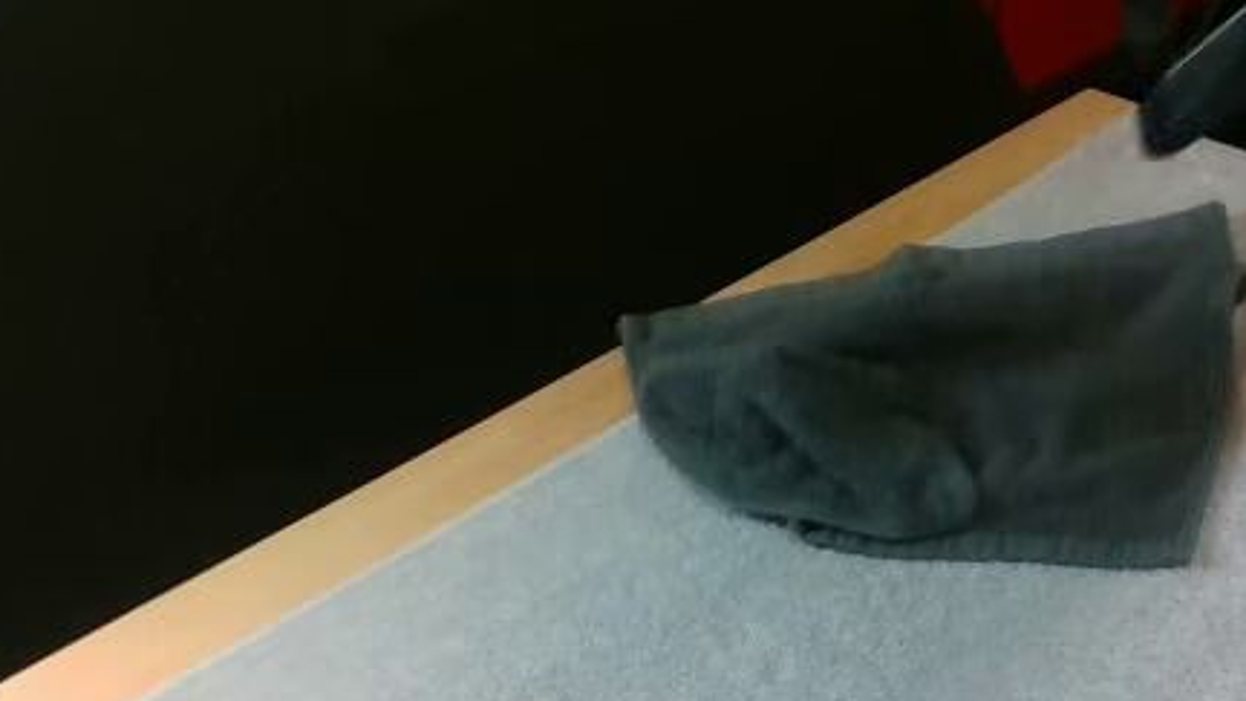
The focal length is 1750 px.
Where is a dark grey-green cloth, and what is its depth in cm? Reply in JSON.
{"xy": [1013, 399], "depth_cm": 68.8}
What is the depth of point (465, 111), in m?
1.051
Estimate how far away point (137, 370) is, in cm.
100.5
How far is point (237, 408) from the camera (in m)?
1.049
